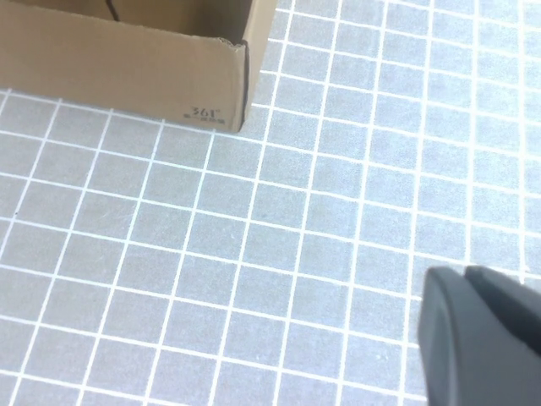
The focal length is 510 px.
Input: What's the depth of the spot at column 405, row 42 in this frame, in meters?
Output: ~0.528 m
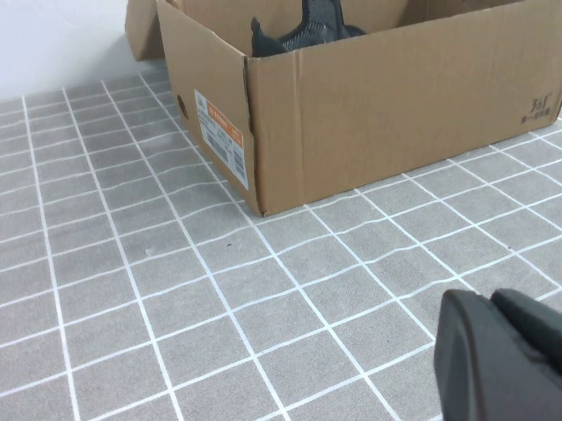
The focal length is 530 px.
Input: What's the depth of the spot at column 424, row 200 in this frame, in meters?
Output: ~0.424 m
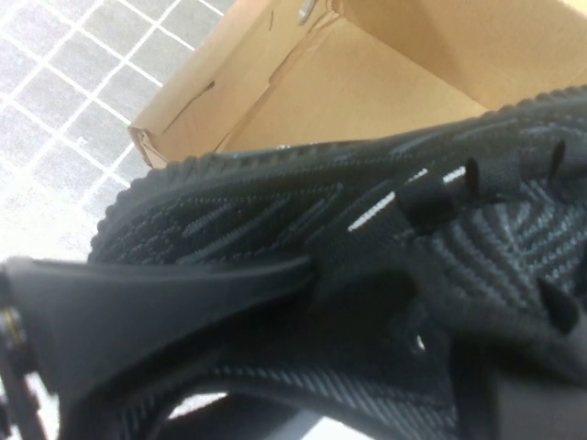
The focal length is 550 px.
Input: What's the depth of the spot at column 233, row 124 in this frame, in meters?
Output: ~0.405 m
